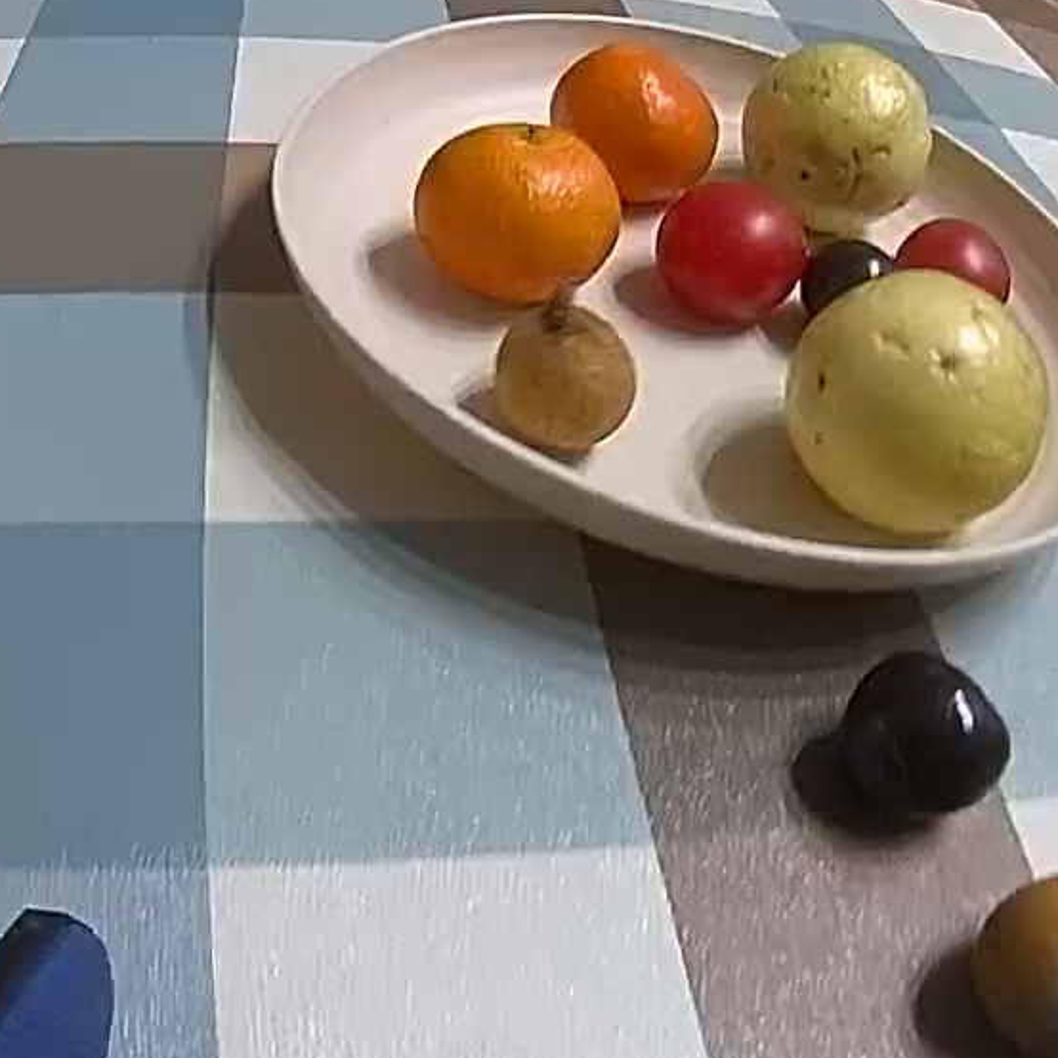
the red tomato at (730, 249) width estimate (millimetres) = 36
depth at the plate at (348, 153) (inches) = 11.5
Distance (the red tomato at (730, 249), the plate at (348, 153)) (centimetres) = 10.4
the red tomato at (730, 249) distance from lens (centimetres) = 27.8
